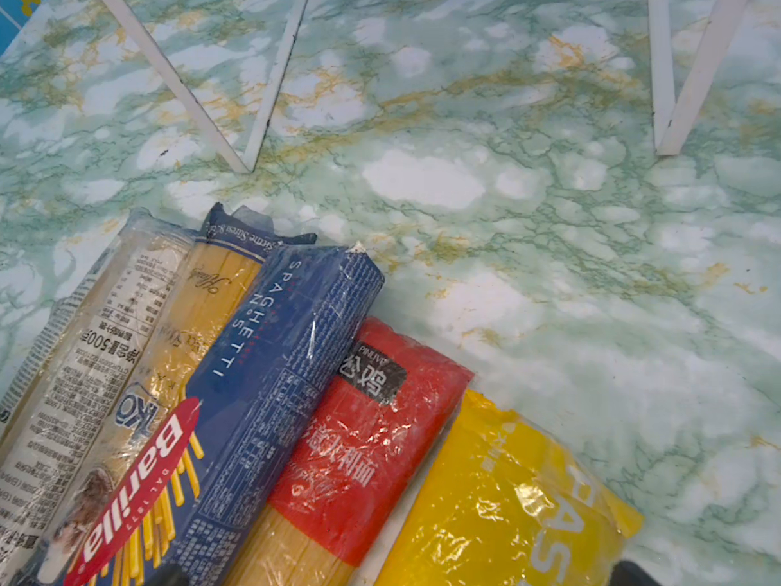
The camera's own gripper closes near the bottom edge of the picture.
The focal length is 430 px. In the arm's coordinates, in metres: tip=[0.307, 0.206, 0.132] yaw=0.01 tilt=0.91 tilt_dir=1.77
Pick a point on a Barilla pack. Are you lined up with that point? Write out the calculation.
Barilla pack: at (184, 504)
Spot straight below the gripper: (443, 566)
Error right in the image ≈ -0.102 m
Error up in the image ≈ 0.021 m
Image right, in the arm's axes = (cos(yaw), sin(yaw)) = (cos(0.01), sin(0.01)) = (1.000, 0.010)
Image up, in the arm's axes = (-sin(yaw), cos(yaw)) = (-0.010, 1.000)
Move = error right × image right + error up × image up = -0.102 × (1.000, 0.010) + 0.021 × (-0.010, 1.000) = (-0.102, 0.020) m
New position = tip + move = (0.307, 0.206) + (-0.102, 0.020) = (0.205, 0.226) m
Length of the move = √((-0.102)² + 0.020²) = 0.104 m
Lined up (within 0.02 m)? 0.104 ≥ 0.02, so no
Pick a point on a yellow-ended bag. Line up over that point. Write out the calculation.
Yellow-ended bag: at (514, 533)
Spot straight below the gripper: (443, 566)
Error right in the image ≈ 0.028 m
Error up in the image ≈ 0.011 m
Image right, in the arm's axes = (cos(yaw), sin(yaw)) = (cos(0.01), sin(0.01)) = (1.000, 0.010)
Image up, in the arm's axes = (-sin(yaw), cos(yaw)) = (-0.010, 1.000)
Move = error right × image right + error up × image up = 0.028 × (1.000, 0.010) + 0.011 × (-0.010, 1.000) = (0.028, 0.011) m
New position = tip + move = (0.307, 0.206) + (0.028, 0.011) = (0.335, 0.217) m
Length of the move = √(0.028² + 0.011²) = 0.030 m
Already lined up (within 0.02 m)? 0.030 ≥ 0.02, so no
